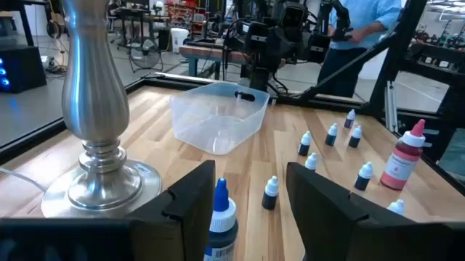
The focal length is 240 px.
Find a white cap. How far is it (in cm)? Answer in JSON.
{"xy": [272, 188], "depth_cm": 31.2}
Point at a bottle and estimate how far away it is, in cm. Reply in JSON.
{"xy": [404, 158], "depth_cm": 37.2}
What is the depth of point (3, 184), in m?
0.32
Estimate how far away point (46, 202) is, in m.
0.26
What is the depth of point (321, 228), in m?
0.08
